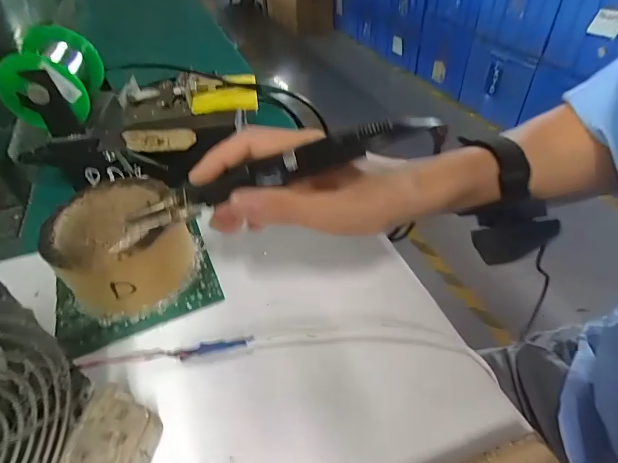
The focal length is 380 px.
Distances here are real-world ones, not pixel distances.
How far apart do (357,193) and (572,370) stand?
264 mm

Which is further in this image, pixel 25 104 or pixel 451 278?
pixel 451 278

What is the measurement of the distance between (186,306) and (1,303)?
0.452 ft

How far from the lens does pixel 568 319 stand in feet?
3.882

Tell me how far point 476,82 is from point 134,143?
7.297ft

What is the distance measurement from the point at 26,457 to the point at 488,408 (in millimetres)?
241

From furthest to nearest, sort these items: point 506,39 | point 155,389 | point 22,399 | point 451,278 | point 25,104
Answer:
1. point 506,39
2. point 451,278
3. point 25,104
4. point 155,389
5. point 22,399

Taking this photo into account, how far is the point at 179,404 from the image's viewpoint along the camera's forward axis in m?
0.239

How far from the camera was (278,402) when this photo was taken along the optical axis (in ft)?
0.783

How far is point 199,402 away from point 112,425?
0.166 ft

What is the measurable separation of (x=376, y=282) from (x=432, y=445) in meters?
0.116

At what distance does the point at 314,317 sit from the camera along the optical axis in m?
0.274

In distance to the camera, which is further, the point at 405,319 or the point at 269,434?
the point at 405,319

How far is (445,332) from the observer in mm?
258

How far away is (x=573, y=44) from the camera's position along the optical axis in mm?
1537

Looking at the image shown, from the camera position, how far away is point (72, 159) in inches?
14.24

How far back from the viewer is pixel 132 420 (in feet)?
0.683

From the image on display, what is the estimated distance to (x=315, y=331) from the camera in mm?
265

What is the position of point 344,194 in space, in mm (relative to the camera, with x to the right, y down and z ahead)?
(22, -23, 233)

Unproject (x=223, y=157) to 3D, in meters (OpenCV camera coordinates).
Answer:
(-0.053, -0.046, 0.233)

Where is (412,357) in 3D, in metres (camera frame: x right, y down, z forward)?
(0.069, 0.083, 0.249)

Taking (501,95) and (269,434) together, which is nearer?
(269,434)

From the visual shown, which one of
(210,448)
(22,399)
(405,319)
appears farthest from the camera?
(405,319)
